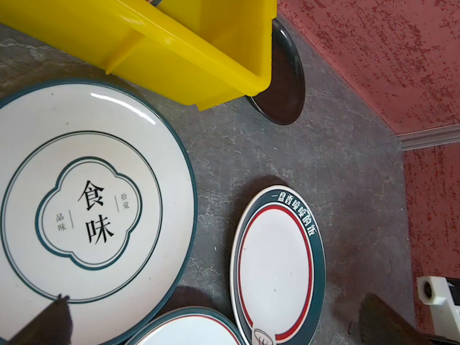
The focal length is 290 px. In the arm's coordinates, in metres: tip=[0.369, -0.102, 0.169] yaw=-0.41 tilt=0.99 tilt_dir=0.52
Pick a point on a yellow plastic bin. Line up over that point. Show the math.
Yellow plastic bin: at (190, 48)
Going straight down, the gripper lands at: (64, 272)
Gap right in the picture ~ 0.035 m
Gap up in the picture ~ 0.134 m
Picture right, in the arm's axes = (cos(yaw), sin(yaw)) = (cos(-0.41), sin(-0.41)) = (0.917, -0.399)
Picture up, in the arm's axes = (-sin(yaw), cos(yaw)) = (0.399, 0.917)
Move = gap right * picture right + gap up * picture up = 0.035 * (0.917, -0.399) + 0.134 * (0.399, 0.917) = (0.086, 0.109) m
Target = tip + move = (0.369, -0.102) + (0.086, 0.109) = (0.455, 0.007) m
Distance to move = sqrt(0.086**2 + 0.109**2) = 0.139 m
Lined up before the move (within 0.02 m)? 0.139 >= 0.02, so no
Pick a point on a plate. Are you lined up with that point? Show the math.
Plate: at (63, 206)
Going straight down, the gripper lands at: (64, 272)
Gap right in the picture ~ -0.005 m
Gap up in the picture ~ 0.041 m
Picture right, in the arm's axes = (cos(yaw), sin(yaw)) = (cos(-0.41), sin(-0.41)) = (0.917, -0.399)
Picture up, in the arm's axes = (-sin(yaw), cos(yaw)) = (0.399, 0.917)
Move = gap right * picture right + gap up * picture up = -0.005 * (0.917, -0.399) + 0.041 * (0.399, 0.917) = (0.012, 0.040) m
Target = tip + move = (0.369, -0.102) + (0.012, 0.040) = (0.381, -0.062) m
Distance to move = sqrt(0.012**2 + 0.040**2) = 0.042 m
Lined up (within 0.02 m)? 0.042 >= 0.02, so no
